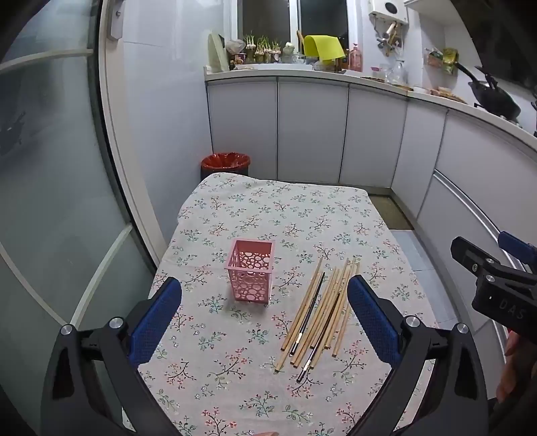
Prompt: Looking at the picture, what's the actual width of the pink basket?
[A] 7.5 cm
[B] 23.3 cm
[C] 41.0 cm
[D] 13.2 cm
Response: A

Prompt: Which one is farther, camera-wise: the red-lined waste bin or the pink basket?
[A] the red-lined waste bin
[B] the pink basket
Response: A

